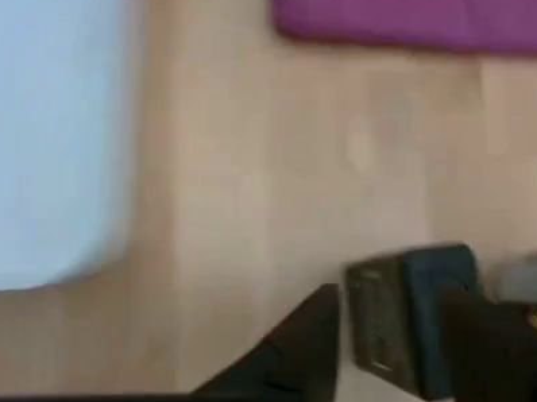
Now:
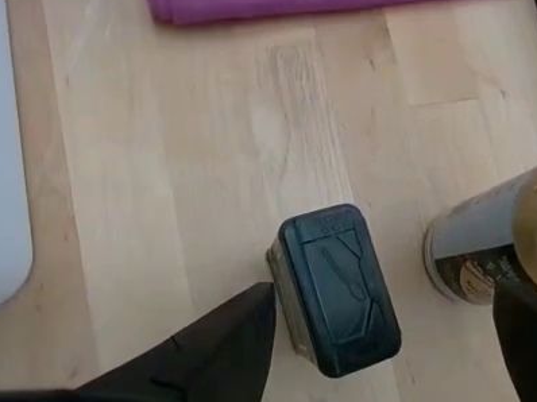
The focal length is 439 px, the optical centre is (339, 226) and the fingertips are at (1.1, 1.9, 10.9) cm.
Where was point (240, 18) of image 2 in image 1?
[354, 41]
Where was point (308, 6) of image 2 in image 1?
[415, 41]
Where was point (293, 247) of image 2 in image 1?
[414, 278]
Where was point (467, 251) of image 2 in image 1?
out of view
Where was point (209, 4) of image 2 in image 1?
[333, 23]
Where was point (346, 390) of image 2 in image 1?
out of view
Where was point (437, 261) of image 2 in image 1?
[504, 302]
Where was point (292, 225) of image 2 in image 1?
[415, 257]
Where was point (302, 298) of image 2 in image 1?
[411, 326]
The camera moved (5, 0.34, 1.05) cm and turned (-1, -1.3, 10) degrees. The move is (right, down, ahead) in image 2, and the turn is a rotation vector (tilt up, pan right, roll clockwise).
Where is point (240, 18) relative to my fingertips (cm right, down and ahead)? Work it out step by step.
Same point in image 1: (354, 41)
Lens distortion: small
With the camera's turn undone = (354, 41) rotated by (1, 1.3, -10) degrees = (331, 31)
Shift in x = 331 - 240 = 91 px
Pixels from centre = 331 - 339 = -8 px
Depth = (focal length * move right - pixels from centre * move ahead) / shift = (439 * 5 - (-8) * 1.05) / 91 = (2195 - (-8.4)) / 91 = 2203.4 / 91 = 24.2 cm
Right of the camera = (x - centre x) * depth / focal length = (240 - 339) * 24.2 / 439 = -5.5 cm
Down from the camera = (y - centre y) * depth / focal length = (18 - 226) * 24.2 / 439 = -11.5 cm
Offset = (right, down, depth) - fingertips = (-5.5, -11.5, 24.2) - (1.1, 1.9, 10.9) = (-6.6, -13.4, 13.3) cm
Would the fingertips close on that exact spot? no
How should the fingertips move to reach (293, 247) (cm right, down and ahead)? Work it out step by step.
Same point in image 1: (414, 278)
Lens distortion: small
With the camera's turn undone = (414, 278) rotated by (1, 1.3, -10) degrees = (431, 256)
Shift in x = 431 - 293 = 138 px
Pixels from centre = 431 - 339 = 92 px
Depth = (focal length * move right - pixels from centre * move ahead) / shift = (439 * 5 - 92 * 1.05) / 138 = (2195 - 96.6) / 138 = 2098.4 / 138 = 15.2 cm
Right of the camera = (x - centre x) * depth / focal length = (293 - 339) * 15.2 / 439 = -1.6 cm
Down from the camera = (y - centre y) * depth / focal length = (247 - 226) * 15.2 / 439 = 0.7 cm
Offset = (right, down, depth) - fingertips = (-1.6, 0.7, 15.2) - (1.1, 1.9, 10.9) = (-2.7, -1.2, 4.3) cm
Would the fingertips close on that exact spot? no
